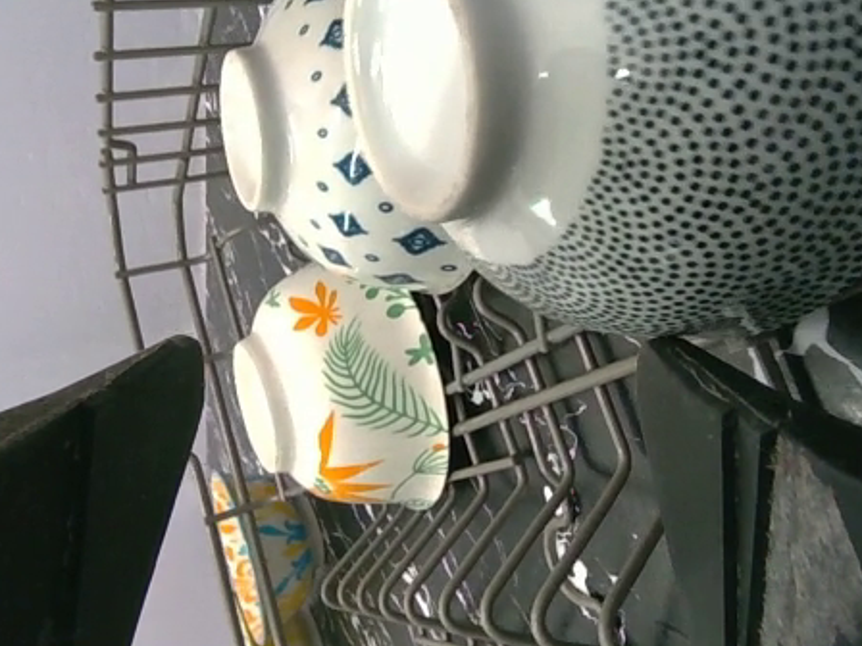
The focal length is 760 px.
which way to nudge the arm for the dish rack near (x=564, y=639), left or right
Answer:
right
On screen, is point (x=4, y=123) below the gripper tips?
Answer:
no
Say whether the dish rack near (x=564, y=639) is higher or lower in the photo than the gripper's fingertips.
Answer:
lower
